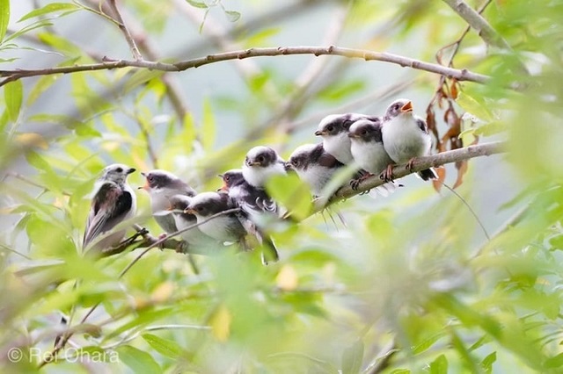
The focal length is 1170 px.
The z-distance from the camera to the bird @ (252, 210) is 1010 millimetres.
